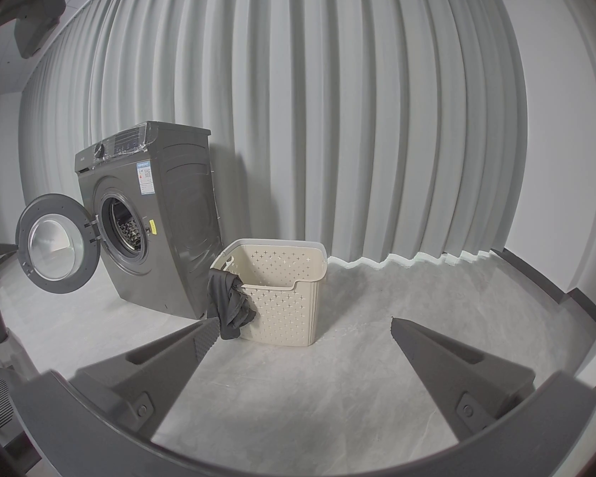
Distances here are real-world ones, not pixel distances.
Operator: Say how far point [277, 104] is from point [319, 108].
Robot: 23.2 centimeters
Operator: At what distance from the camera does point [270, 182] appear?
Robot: 108.2 centimeters
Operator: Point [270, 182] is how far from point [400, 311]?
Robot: 101.2 centimeters
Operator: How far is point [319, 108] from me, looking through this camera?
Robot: 81.8 centimeters
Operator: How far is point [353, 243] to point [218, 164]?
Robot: 94.9 centimeters
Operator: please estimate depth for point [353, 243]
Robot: 113.9 centimeters
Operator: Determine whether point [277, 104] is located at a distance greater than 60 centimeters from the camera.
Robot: yes
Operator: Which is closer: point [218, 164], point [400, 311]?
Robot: point [400, 311]
